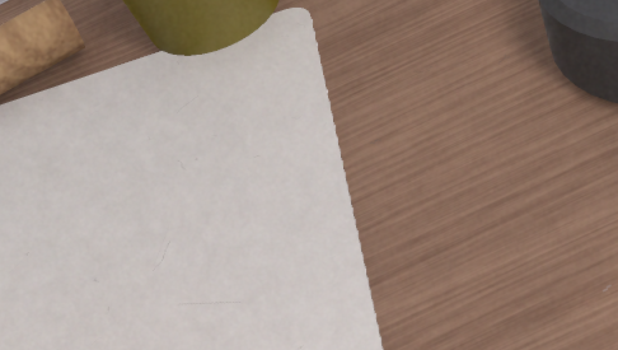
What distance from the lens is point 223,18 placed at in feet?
1.880

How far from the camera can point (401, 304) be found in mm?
457

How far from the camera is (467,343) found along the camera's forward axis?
1.438 ft

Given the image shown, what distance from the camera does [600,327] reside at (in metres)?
0.428

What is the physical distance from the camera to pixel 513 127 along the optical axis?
501 millimetres

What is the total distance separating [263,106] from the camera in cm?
54.8

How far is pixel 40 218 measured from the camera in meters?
0.540

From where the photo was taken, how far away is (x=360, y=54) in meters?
0.557
